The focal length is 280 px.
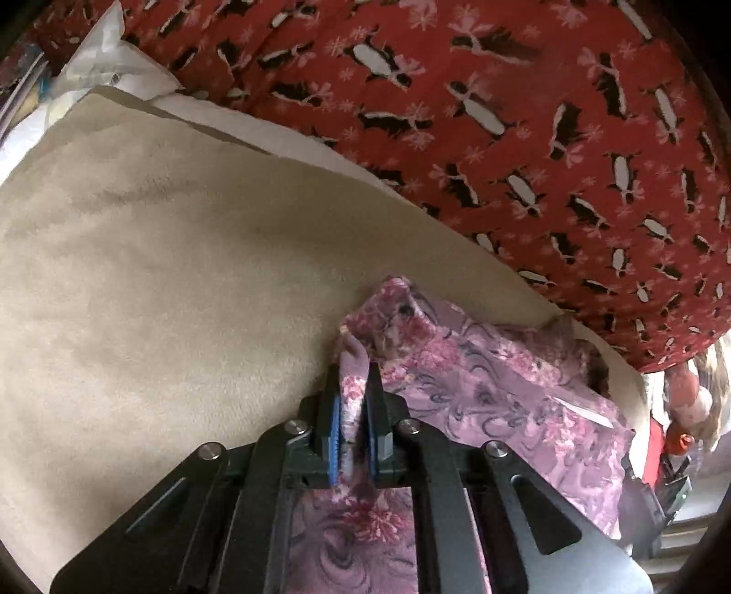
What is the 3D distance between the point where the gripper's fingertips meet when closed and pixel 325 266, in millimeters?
55

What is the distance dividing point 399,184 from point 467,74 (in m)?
0.131

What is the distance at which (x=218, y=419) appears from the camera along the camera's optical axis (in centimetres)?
10.3

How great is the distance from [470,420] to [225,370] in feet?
0.407

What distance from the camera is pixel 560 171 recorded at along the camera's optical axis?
0.172 m

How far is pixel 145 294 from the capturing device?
106mm

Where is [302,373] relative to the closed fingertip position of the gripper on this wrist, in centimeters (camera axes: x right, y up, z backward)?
(-2.4, 0.1, 0.8)

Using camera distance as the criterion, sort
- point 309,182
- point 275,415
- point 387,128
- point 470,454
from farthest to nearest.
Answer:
point 387,128
point 309,182
point 275,415
point 470,454

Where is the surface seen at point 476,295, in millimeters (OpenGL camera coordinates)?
(80, 2, -172)

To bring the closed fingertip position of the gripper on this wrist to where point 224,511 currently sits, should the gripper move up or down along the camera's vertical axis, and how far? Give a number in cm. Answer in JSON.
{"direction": "down", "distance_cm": 2.0}

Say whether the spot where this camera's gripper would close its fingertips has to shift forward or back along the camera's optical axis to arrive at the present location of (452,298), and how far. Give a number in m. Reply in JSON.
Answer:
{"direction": "forward", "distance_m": 0.034}

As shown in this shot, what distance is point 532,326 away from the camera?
0.178m

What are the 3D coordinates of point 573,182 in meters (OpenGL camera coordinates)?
(0.189, 0.101, -0.173)

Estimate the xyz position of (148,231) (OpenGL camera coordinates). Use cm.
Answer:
(-10.9, 3.5, -11.5)

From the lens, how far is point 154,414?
0.302 feet

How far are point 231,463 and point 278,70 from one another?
268mm

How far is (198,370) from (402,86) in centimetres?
22.9

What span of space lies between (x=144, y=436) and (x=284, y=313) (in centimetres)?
9.1

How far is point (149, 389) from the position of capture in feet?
0.310

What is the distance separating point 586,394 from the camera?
0.532ft

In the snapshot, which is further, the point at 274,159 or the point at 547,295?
the point at 547,295

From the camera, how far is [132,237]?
111 mm

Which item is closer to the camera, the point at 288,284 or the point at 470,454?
the point at 470,454

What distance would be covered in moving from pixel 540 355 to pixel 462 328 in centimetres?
7.5

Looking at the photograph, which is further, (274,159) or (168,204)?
(274,159)

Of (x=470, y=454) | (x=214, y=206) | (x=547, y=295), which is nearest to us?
(x=470, y=454)

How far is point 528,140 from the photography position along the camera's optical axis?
0.165m
